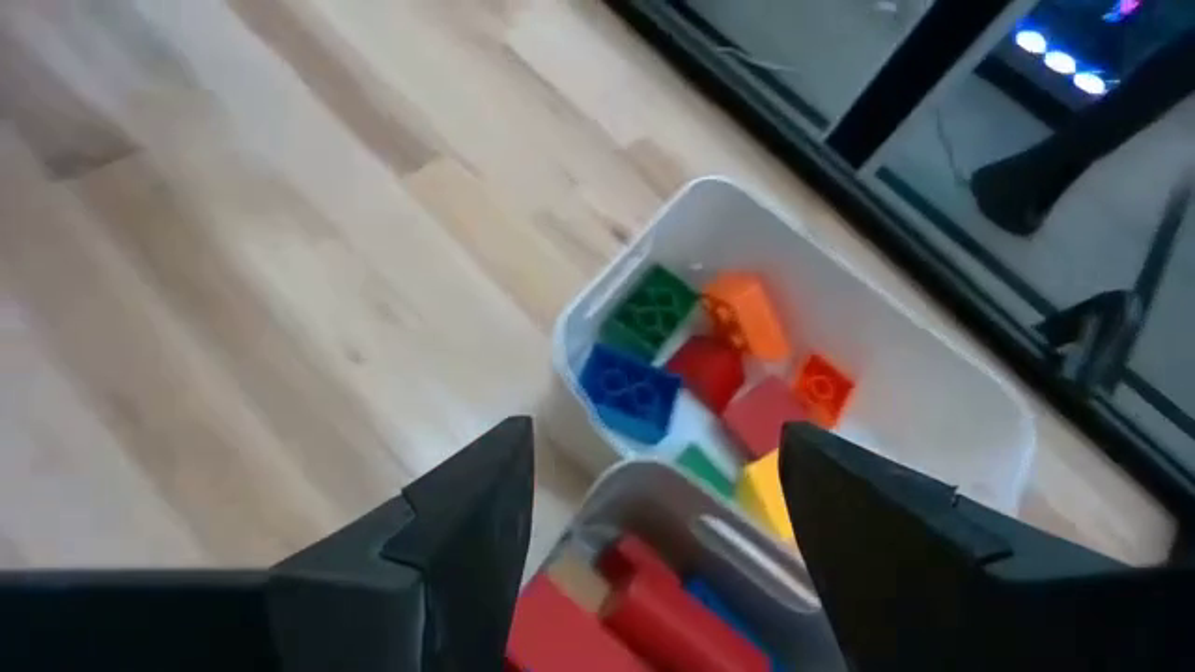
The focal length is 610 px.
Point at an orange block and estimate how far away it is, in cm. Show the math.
Pixel: (736, 301)
Edge pixels: (723, 272), (763, 359)
Span in pixels = sqrt((763 - 723)^2 + (359 - 272)^2) = 96 px
Actual span ≈ 5.0 cm
Depth = focal length * actual span / span in pixels = 610 * 5.0 / 96 = 31.8 cm
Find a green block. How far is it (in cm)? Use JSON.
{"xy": [641, 325], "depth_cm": 30.8}
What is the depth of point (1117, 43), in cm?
191.7
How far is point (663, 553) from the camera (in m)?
0.26
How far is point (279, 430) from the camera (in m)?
0.27
